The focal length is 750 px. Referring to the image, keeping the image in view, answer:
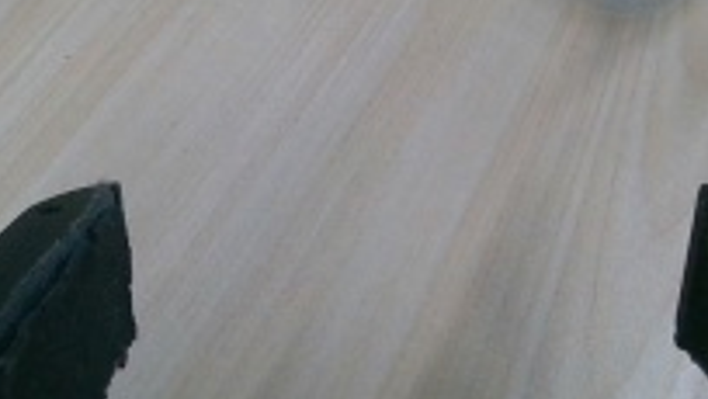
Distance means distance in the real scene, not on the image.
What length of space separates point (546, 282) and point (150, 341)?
0.256 ft

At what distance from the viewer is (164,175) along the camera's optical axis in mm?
157

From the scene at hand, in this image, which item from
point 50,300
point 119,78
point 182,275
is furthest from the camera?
point 119,78

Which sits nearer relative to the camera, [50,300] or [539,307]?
[50,300]

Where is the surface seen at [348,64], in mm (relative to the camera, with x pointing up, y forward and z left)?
(32, 174, 1)

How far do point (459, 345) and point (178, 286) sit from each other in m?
0.06

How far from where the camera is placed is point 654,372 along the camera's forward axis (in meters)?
0.14

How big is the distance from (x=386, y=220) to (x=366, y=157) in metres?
0.01

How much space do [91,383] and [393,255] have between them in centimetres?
8.0

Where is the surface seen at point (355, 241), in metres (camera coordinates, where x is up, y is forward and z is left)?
(-0.008, 0.153, 0.000)

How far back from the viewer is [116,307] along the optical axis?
0.291ft

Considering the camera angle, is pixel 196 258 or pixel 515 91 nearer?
pixel 196 258

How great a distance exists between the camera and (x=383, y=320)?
14.6 cm

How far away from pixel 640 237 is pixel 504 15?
64 millimetres

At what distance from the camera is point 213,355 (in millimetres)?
140

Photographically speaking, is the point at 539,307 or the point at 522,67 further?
the point at 522,67

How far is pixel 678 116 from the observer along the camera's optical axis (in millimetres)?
174

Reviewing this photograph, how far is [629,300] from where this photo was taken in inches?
5.97

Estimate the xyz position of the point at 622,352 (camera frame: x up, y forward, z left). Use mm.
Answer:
(-29, 146, -52)

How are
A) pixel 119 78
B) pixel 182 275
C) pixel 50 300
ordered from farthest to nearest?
pixel 119 78
pixel 182 275
pixel 50 300

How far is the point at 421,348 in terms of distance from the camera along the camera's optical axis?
14.4 centimetres

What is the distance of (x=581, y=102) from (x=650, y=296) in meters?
0.05

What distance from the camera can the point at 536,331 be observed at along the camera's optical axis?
0.482ft
